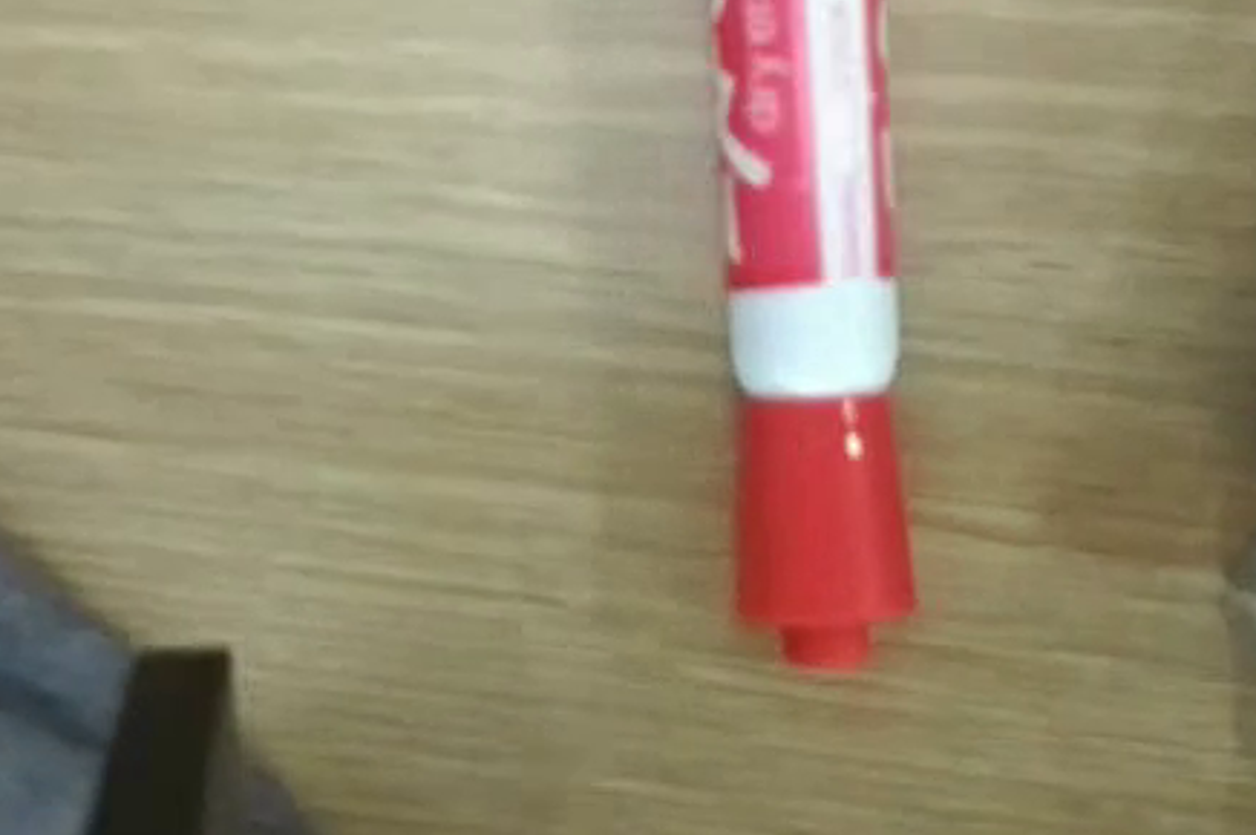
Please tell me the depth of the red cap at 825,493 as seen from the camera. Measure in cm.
About 21.2cm.
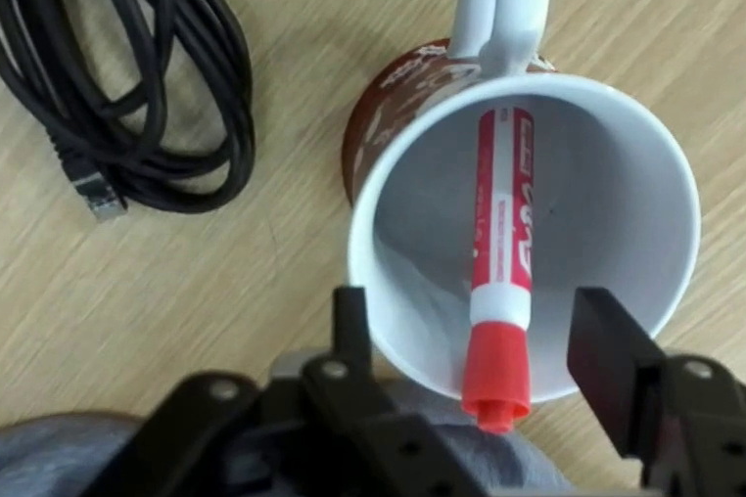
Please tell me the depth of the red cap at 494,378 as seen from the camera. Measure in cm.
About 18.4cm.
